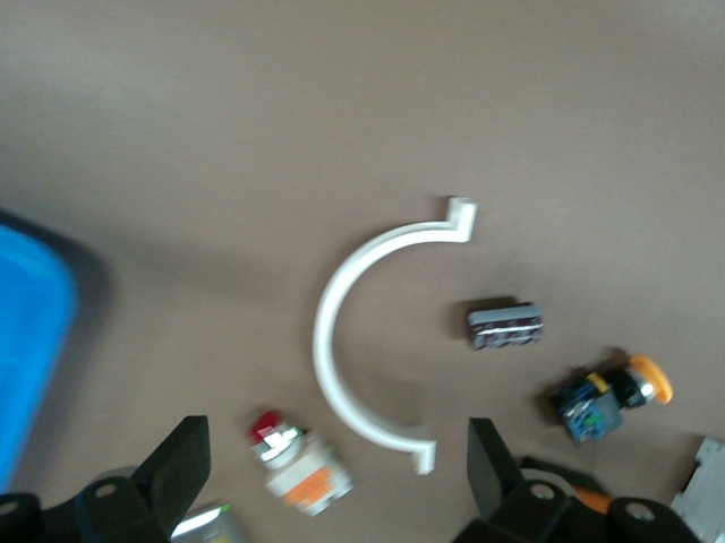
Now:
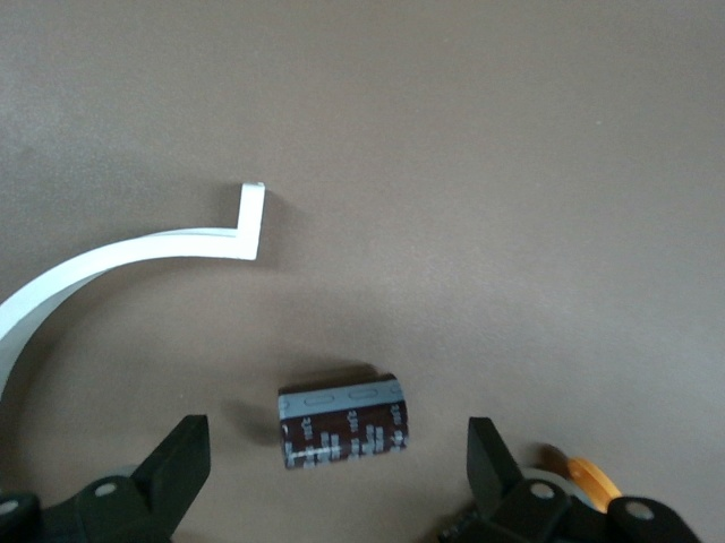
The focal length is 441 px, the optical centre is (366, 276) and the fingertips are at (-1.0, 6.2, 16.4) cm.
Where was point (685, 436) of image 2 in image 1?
[713, 344]
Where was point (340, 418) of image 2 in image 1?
[505, 324]
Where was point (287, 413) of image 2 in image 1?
[477, 321]
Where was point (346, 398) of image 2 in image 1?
[508, 314]
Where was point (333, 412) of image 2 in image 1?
[502, 321]
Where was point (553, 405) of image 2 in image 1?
[623, 323]
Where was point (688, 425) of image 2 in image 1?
[715, 338]
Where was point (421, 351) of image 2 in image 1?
[544, 289]
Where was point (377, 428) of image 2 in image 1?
[524, 329]
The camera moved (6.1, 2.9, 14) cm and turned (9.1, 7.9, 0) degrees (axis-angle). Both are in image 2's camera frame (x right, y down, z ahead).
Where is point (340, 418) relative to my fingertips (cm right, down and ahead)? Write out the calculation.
Match in image 1: (505, 324)
Lens distortion: small
With the camera's turn undone = (505, 324) rotated by (-9.1, -7.9, 0) degrees = (444, 394)
Parallax in x = 444 − 340 = 104 px
Pixels from centre = 444 − 366 = 78 px
Depth = (focal length × move right − pixels from centre × move ahead) / parallax = (441 × 6.1 − 78 × 14) / 104 = (2690.1 − 1092) / 104 = 1598.1 / 104 = 15.4 cm
Right of the camera = (x − centre x) × depth / focal length = (340 − 366) × 15.4 / 441 = -0.9 cm
Down from the camera = (y − centre y) × depth / focal length = (418 − 276) × 15.4 / 441 = 5.0 cm
Offset = (right, down, depth) − fingertips = (-0.9, 5.0, 15.4) − (-1.0, 6.2, 16.4) = (0.1, -1.2, -1.0) cm
Between the fingers? maybe
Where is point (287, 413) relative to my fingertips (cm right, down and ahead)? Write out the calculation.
Match in image 1: (477, 321)
Lens distortion: small
With the camera's turn undone = (477, 321) rotated by (-9.1, -7.9, 0) degrees = (416, 392)
Parallax in x = 416 − 287 = 129 px
Pixels from centre = 416 − 366 = 50 px
Depth = (focal length × move right − pixels from centre × move ahead) / parallax = (441 × 6.1 − 50 × 14) / 129 = (2690.1 − 700) / 129 = 1990.1 / 129 = 15.4 cm
Right of the camera = (x − centre x) × depth / focal length = (287 − 366) × 15.4 / 441 = -2.8 cm
Down from the camera = (y − centre y) × depth / focal length = (413 − 276) × 15.4 / 441 = 4.8 cm
Offset = (right, down, depth) − fingertips = (-2.8, 4.8, 15.4) − (-1.0, 6.2, 16.4) = (-1.8, -1.4, -1.0) cm
Between the fingers? maybe
